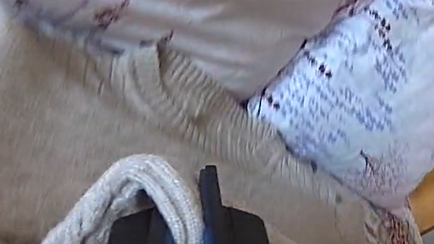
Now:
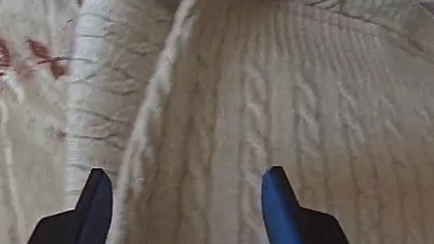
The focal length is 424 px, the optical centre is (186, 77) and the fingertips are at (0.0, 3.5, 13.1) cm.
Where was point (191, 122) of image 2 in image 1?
[31, 129]
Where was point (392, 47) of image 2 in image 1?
[193, 116]
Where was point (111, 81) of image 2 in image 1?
out of view
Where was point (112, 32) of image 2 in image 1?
out of view
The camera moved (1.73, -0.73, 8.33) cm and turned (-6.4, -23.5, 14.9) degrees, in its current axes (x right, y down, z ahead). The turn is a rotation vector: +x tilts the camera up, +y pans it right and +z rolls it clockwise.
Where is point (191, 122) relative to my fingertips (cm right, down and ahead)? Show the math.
Same point in image 1: (31, 129)
Lens distortion: too large to triangulate
Depth ≈ 18.8 cm
Right of the camera = (x − centre x) × depth ÷ focal length = (191 − 186) × 18.8 ÷ 424 = 0.2 cm
Down from the camera = (y − centre y) × depth ÷ focal length = (122 − 77) × 18.8 ÷ 424 = 2.0 cm
From the fingertips = (right, down, depth) − fingertips = (0.2, 2.0, 18.8) − (0.0, 3.5, 13.1) = (0.2, -1.5, 5.7) cm
Is that point where the fingertips would close? no
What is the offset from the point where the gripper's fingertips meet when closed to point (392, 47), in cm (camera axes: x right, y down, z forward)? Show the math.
Same point in image 1: (193, 116)
Lens distortion: too large to triangulate
Depth ≈ 27.2 cm
Right of the camera ≈ 14.4 cm
Down from the camera ≈ -2.0 cm
From the fingertips = (right, down, depth) − fingertips = (14.4, -2.0, 27.2) − (0.0, 3.5, 13.1) = (14.4, -5.5, 14.1) cm
Is that point where the fingertips would close? no
